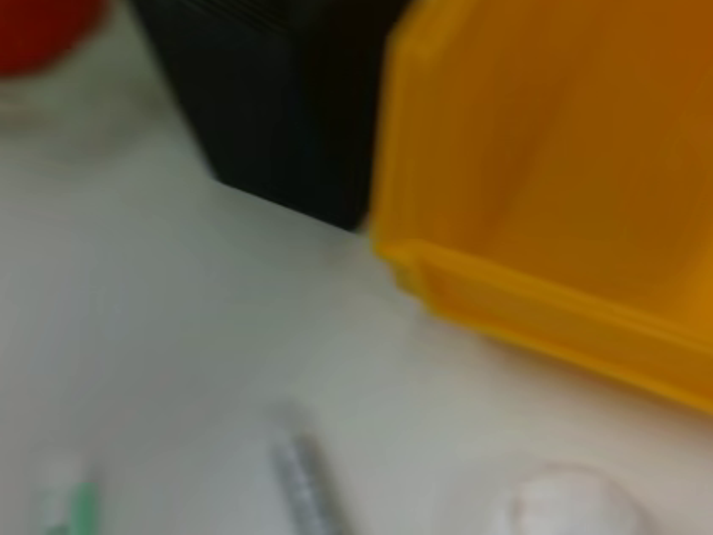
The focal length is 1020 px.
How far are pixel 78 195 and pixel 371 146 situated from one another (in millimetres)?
136

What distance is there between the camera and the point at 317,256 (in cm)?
40.2

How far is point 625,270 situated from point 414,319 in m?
0.080

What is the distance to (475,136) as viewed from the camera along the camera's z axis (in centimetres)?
34.4

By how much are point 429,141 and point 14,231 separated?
0.208 m

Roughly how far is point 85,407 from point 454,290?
147 mm

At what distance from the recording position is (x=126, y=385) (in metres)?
0.386

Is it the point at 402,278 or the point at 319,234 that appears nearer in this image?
the point at 402,278

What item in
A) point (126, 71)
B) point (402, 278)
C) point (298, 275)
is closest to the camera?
point (402, 278)

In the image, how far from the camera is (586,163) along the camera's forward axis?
399mm

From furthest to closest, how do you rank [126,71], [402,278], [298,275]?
[126,71]
[298,275]
[402,278]

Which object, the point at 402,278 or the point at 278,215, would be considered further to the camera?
the point at 278,215

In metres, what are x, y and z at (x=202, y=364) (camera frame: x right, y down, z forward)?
(-0.057, 0.036, 0.384)

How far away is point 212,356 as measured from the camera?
385 mm

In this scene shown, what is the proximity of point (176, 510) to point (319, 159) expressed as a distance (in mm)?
131

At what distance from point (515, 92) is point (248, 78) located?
0.096 metres

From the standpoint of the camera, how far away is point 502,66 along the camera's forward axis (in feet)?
1.138

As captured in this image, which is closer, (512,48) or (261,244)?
(512,48)

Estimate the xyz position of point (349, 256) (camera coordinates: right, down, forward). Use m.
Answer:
(-0.003, -0.004, 0.399)

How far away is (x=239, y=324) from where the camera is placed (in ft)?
1.284

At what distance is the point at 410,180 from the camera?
0.313m

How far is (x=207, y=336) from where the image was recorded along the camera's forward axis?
1.283 feet

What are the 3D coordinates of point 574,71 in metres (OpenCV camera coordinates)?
(0.091, -0.081, 0.420)
